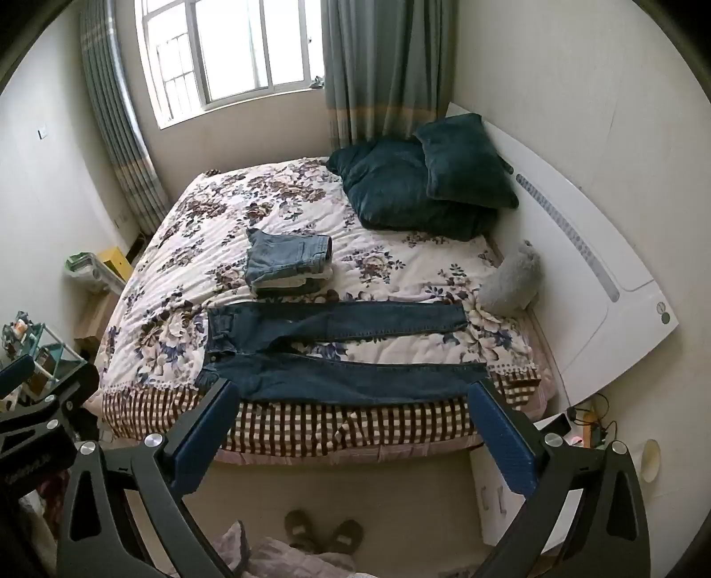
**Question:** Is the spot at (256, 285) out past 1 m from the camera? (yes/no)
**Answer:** no

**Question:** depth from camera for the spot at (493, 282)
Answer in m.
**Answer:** 0.880 m

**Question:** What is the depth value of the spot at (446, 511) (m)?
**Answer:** 0.820 m

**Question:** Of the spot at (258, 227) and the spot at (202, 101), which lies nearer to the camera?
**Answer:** the spot at (258, 227)

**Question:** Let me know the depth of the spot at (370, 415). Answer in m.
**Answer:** 0.686 m

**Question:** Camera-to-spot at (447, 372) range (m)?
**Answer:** 0.744 m

